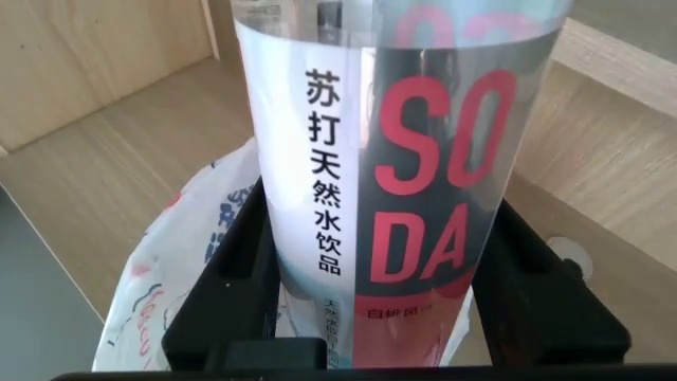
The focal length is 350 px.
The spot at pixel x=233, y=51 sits 52.2 centimeters from the camera.
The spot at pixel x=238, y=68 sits 50.2 centimeters from the camera.
